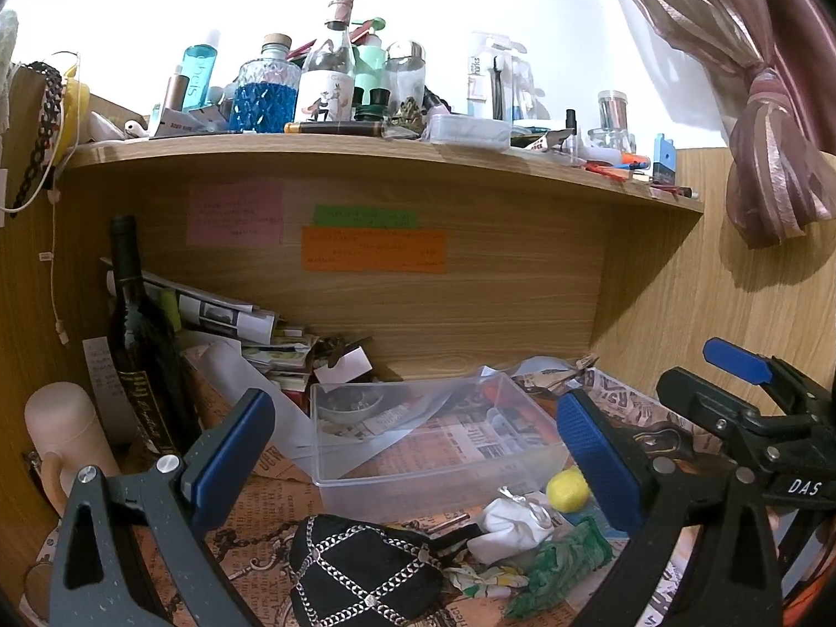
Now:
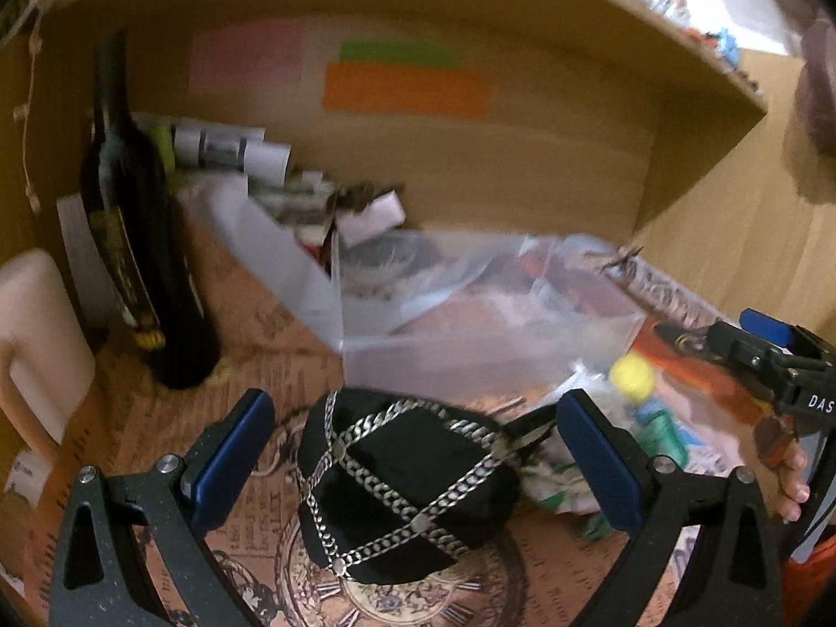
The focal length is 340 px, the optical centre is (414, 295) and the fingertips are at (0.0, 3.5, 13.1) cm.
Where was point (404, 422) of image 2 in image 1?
[358, 538]
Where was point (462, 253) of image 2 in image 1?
[425, 390]
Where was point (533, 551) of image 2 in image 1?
[468, 625]
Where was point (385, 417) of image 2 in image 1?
[345, 535]
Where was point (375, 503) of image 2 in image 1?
[340, 587]
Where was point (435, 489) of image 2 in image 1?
[379, 580]
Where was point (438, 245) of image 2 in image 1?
[403, 388]
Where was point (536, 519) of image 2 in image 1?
[469, 603]
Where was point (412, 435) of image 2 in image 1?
[363, 547]
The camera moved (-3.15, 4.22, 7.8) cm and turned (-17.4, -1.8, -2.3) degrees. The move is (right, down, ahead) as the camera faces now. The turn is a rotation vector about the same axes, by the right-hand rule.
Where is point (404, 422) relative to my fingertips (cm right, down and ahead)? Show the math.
In image 1: (358, 538)
Lens distortion: too large to triangulate
Depth ~ 13.3 cm
Right of the camera ~ -0.4 cm
Down from the camera ~ 5.2 cm
Offset = (right, down, depth) - fingertips = (-0.4, 5.2, 13.3) - (0.0, 3.5, 13.1) = (-0.4, 1.7, 0.2) cm
Would closing now pinch that exact spot? maybe
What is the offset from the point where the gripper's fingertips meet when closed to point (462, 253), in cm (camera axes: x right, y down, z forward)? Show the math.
In image 1: (425, 390)
Lens distortion: too large to triangulate
Depth ~ 37.0 cm
Right of the camera = (x - centre x) * depth / focal length = (462 - 414) * 37.0 / 340 = 5.2 cm
Down from the camera = (y - centre y) * depth / focal length = (253 - 295) * 37.0 / 340 = -4.6 cm
Offset = (right, down, depth) - fingertips = (5.2, -4.6, 37.0) - (0.0, 3.5, 13.1) = (5.2, -8.1, 23.9) cm
Would closing now pinch that exact spot? no
